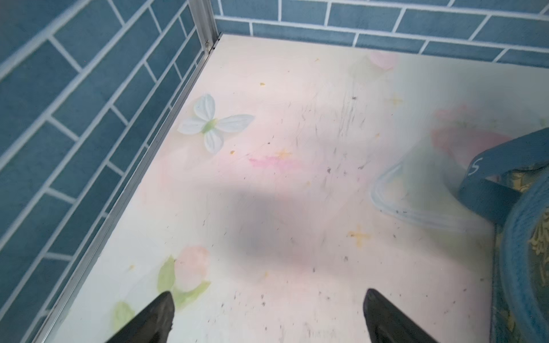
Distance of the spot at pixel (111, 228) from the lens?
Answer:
Around 23.9 cm.
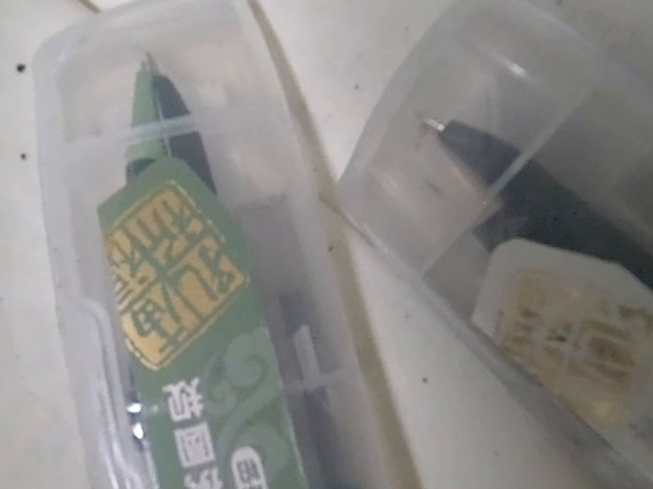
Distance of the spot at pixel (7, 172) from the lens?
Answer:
Around 12.7 cm.
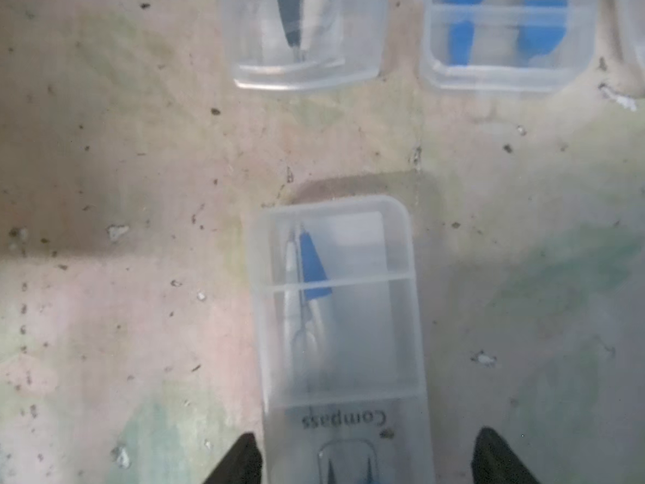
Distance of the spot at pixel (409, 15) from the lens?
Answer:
Around 10.3 cm.
